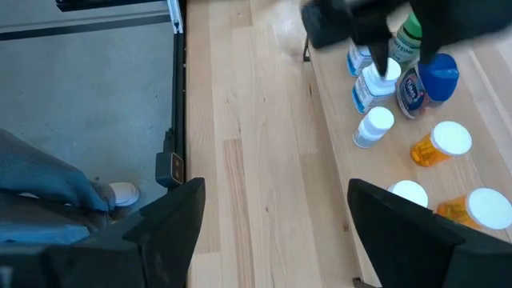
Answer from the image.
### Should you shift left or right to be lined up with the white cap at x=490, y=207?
Going by the photo, right.

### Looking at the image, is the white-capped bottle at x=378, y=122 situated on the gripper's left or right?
Hmm, right.

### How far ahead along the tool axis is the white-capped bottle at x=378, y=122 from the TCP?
22.7 cm more.

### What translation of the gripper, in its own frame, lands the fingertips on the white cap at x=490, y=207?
You'd move 25.5 cm right, 11.4 cm down and 15.0 cm forward.

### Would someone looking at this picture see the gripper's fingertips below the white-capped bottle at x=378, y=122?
Yes.

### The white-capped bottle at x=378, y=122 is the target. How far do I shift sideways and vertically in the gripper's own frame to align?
Move 14.9 cm right and 3.7 cm down.

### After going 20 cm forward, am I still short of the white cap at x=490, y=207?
No

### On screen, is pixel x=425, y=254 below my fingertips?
Yes.

